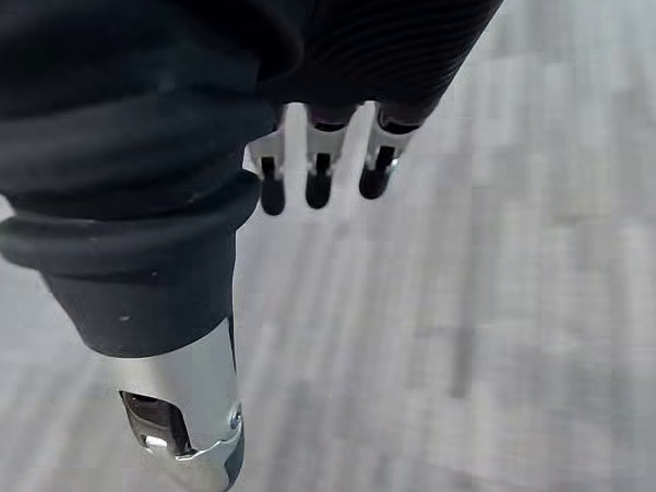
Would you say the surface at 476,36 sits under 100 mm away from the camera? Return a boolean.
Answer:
true
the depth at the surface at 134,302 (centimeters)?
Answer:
Depth: 5.2 cm.
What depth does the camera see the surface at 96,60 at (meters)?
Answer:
Somewhere near 0.032 m.
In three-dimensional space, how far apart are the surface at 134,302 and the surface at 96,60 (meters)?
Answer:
They're about 0.035 m apart.
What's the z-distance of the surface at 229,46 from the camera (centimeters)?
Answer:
I'd say 4.0 cm.
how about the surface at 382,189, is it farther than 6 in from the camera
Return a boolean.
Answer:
true
